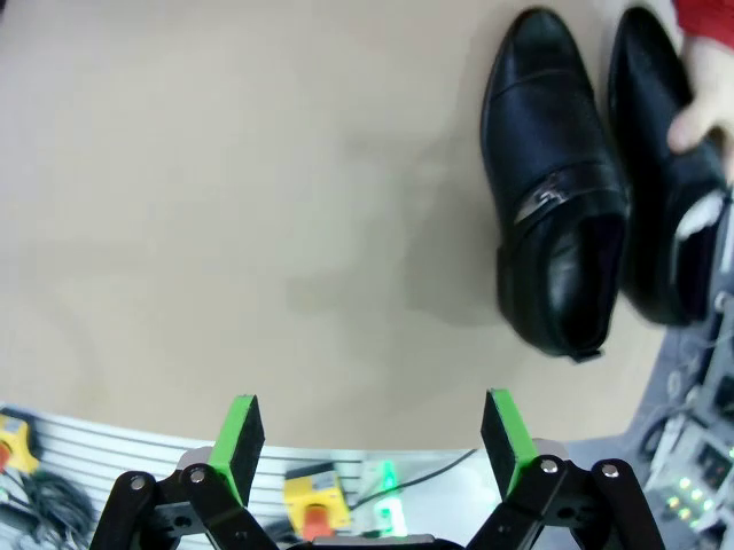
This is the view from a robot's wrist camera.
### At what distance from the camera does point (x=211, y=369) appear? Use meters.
About 0.334 meters.

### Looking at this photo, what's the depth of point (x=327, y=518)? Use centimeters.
About 45.8 centimeters.

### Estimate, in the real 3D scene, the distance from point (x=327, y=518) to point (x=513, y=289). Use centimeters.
About 36.4 centimeters.

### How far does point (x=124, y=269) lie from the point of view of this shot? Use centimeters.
About 30.1 centimeters.

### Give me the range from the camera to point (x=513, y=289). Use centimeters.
About 30.2 centimeters.

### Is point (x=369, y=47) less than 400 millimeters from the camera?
Yep.

